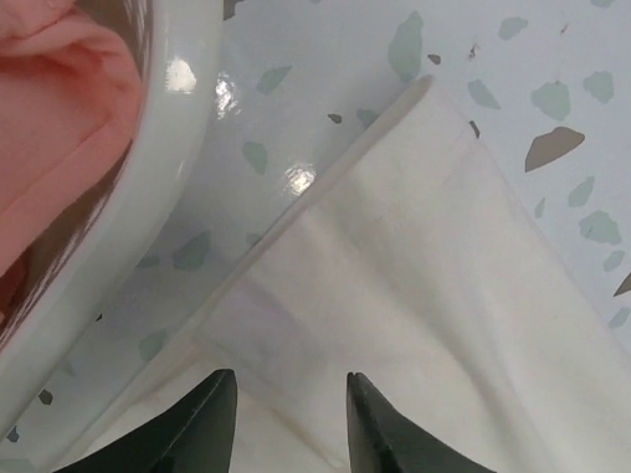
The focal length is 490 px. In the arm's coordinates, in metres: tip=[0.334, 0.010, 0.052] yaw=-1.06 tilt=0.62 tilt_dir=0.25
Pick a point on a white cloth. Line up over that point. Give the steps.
White cloth: at (457, 286)
Going straight down, the gripper lands at: (274, 341)
Gap right in the image ≈ 0.070 m
Gap up in the image ≈ 0.020 m
Image right, in the arm's axes = (cos(yaw), sin(yaw)) = (cos(-1.06), sin(-1.06)) = (0.489, -0.872)
Image up, in the arm's axes = (-sin(yaw), cos(yaw)) = (0.872, 0.489)
Move = gap right × image right + gap up × image up = 0.070 × (0.489, -0.872) + 0.020 × (0.872, 0.489) = (0.052, -0.051) m
Goal = tip + move = (0.334, 0.010) + (0.052, -0.051) = (0.386, -0.041) m
Distance to move = √(0.052² + (-0.051)²) = 0.073 m
Lined up before moving (within 0.02 m)? 0.073 ≥ 0.02, so no
